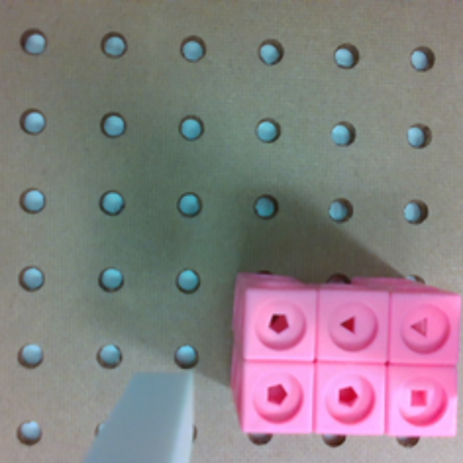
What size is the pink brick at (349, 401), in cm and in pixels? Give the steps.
Physical size ≈ 1.9 cm
Edge pixels: (348, 434), (351, 364)
Size in the image = sqrt((351 - 348)^2 + (434 - 364)^2) = 70 px
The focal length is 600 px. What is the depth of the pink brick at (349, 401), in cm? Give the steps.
Distance from the camera = focal length * physical size / size in the image = 600 * 1.9 / 70 = 16.3 cm
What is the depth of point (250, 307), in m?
0.161
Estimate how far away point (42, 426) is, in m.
0.199
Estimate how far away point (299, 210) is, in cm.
20.1
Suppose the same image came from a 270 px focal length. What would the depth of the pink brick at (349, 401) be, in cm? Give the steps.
Distance from the camera = focal length * physical size / size in the image = 270 * 1.9 / 70 = 7.3 cm
